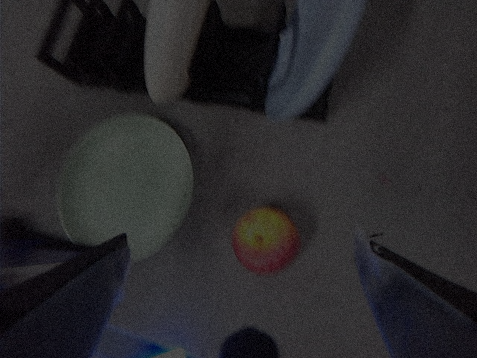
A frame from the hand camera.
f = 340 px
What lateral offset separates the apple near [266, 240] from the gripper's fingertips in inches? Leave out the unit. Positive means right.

0.9

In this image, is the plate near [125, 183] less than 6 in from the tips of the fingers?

no

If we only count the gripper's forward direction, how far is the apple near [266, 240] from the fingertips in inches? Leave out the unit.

7.2

